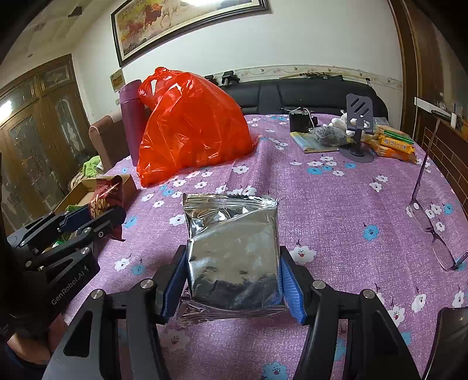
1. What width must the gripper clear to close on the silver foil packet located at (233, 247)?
Probably around 5.6 centimeters.
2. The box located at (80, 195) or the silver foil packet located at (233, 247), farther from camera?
It would be the box.
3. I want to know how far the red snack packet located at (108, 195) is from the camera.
Estimated at 13.9 centimeters.
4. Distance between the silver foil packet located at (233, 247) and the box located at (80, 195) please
Roughly 46.4 centimeters in a straight line.
